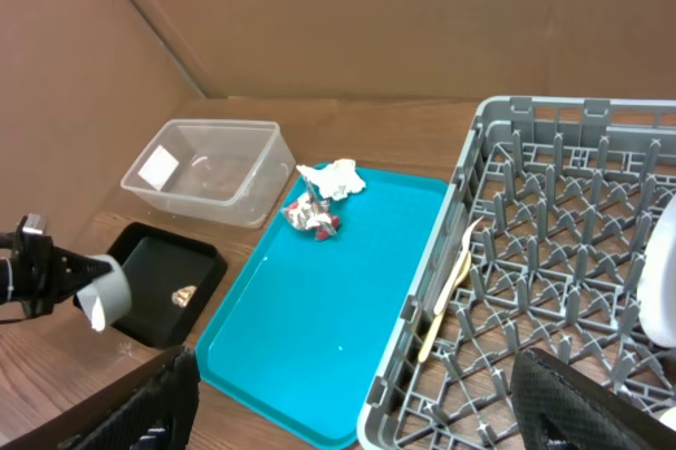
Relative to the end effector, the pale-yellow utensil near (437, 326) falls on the right.
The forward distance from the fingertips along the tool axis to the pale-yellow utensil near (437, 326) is 34 cm.
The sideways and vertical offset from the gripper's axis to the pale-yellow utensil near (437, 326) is 10 cm right and 26 cm down.
